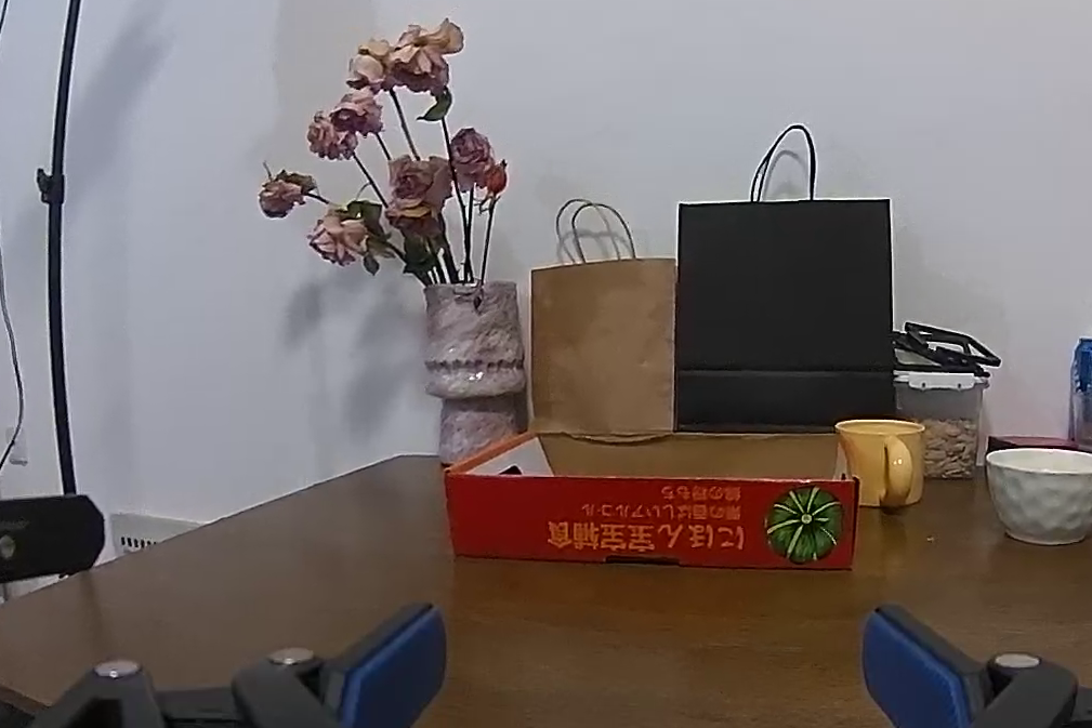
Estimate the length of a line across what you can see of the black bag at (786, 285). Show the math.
Physical size ≈ 25.2 cm
Endpoints: (676, 285), (892, 285)
Apparent size = 892 - 676 = 216 px
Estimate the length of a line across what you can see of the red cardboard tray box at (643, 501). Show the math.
Physical size ≈ 32.5 cm
Endpoints: (446, 501), (856, 501)
Apparent size = 856 - 446 = 410 px
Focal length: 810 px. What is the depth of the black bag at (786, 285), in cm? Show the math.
Depth = focal length · physical size / apparent size = 810 · 25.2 / 216 = 94.5 cm
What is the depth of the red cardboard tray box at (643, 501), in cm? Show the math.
Depth = focal length · physical size / apparent size = 810 · 32.5 / 410 = 64.2 cm
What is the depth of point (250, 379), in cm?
124.4
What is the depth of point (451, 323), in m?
1.00
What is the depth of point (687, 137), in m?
1.02
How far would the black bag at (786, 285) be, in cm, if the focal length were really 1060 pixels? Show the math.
Depth = focal length · physical size / apparent size = 1060 · 25.2 / 216 = 123.7 cm
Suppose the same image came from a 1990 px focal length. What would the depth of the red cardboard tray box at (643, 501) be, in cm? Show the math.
Depth = focal length · physical size / apparent size = 1990 · 32.5 / 410 = 157.7 cm
